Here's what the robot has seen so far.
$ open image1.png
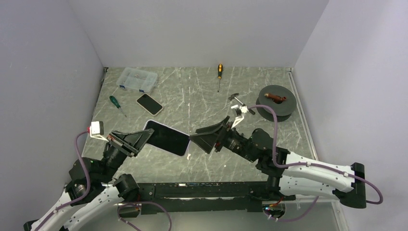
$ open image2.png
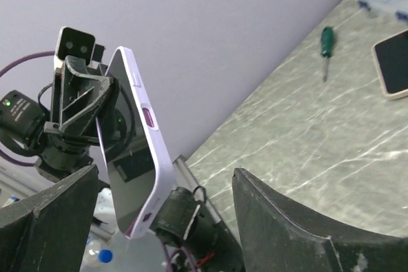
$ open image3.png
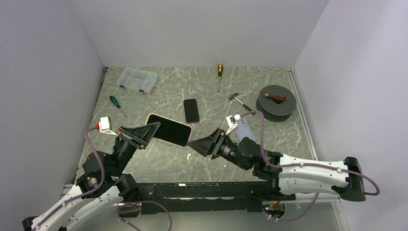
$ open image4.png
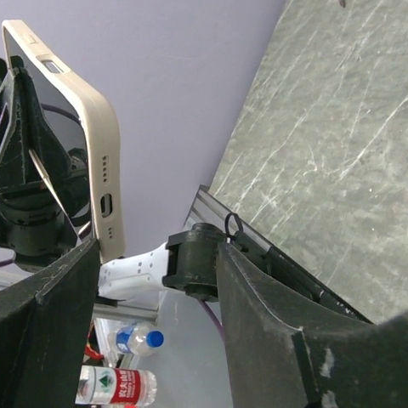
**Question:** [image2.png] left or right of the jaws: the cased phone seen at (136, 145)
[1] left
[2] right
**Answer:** [1]

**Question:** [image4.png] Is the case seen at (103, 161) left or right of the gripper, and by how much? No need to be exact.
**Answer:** left 2 cm

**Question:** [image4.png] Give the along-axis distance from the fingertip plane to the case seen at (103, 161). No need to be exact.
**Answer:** 1 cm

